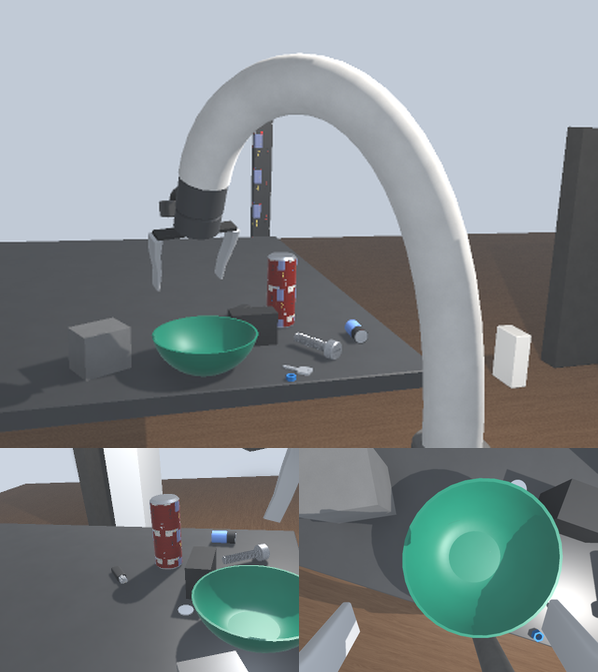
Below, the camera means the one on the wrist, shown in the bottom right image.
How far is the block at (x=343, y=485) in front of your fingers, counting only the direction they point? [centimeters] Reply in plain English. About 10.3cm along the axis.
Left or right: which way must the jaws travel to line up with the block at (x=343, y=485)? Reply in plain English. Left, no doubt.
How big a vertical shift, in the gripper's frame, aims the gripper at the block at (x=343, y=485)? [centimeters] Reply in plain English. Just 5.3cm up.
